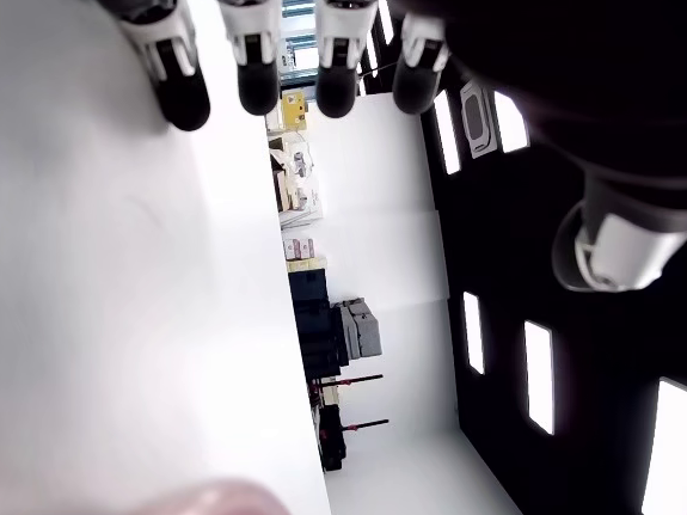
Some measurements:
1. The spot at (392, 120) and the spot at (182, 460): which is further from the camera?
the spot at (392, 120)
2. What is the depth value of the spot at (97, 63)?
76 mm
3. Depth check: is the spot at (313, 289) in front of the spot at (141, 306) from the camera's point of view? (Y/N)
N
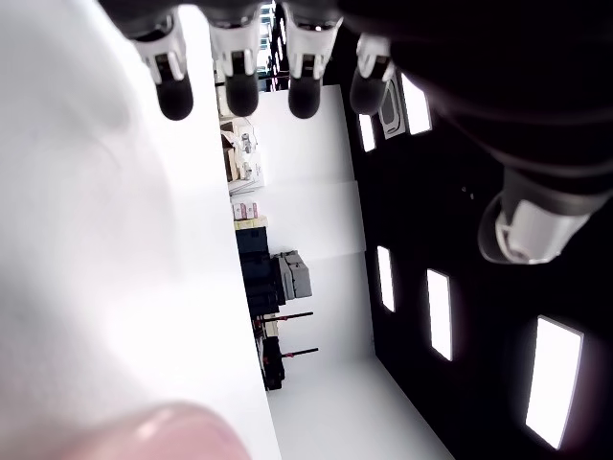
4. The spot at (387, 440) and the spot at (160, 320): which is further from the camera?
the spot at (387, 440)
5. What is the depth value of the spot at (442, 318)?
2624 mm
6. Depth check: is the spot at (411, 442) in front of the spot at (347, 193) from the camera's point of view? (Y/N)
Y
